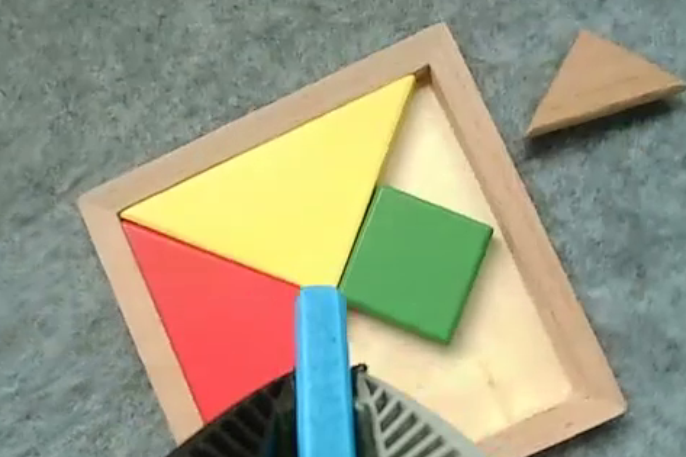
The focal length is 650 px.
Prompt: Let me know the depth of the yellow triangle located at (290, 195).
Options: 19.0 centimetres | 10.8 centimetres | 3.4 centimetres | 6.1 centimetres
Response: 19.0 centimetres

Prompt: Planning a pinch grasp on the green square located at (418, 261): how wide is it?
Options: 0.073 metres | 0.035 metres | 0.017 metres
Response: 0.035 metres

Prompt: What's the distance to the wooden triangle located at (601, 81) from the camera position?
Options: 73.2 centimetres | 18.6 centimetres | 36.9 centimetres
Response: 18.6 centimetres

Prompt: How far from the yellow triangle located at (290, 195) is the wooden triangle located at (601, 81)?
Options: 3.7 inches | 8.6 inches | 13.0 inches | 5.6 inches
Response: 3.7 inches

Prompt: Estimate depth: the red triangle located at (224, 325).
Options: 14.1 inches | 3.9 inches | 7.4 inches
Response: 7.4 inches

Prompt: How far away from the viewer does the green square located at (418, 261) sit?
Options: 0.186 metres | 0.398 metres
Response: 0.186 metres

